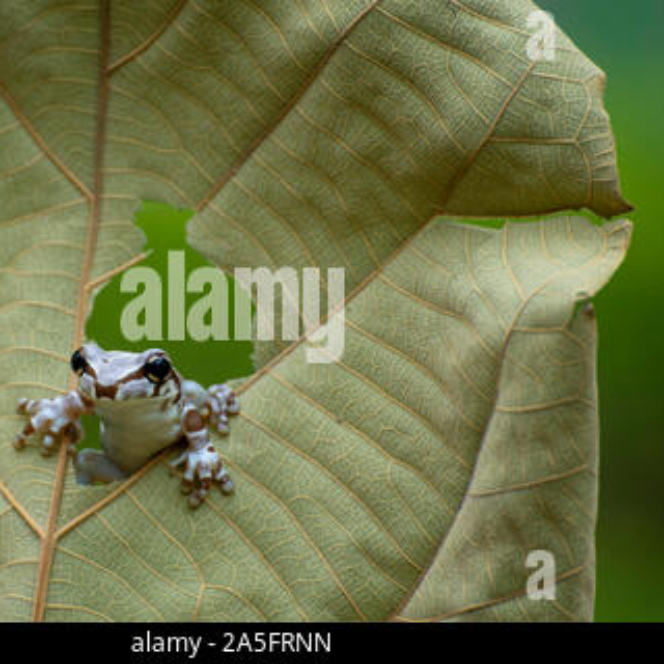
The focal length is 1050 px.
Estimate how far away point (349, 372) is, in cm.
19.1
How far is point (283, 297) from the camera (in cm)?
19.4
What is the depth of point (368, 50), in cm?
18.5
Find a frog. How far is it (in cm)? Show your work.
Position in the image: (135, 420)
Edge pixels: (19, 399), (227, 434)
Apparent size = √((227 − 19)² + (434 − 399)²) = 211 px
True size ≈ 4.0 cm
Depth = focal length × true size / apparent size = 1050 × 4.0 / 211 = 19.9 cm
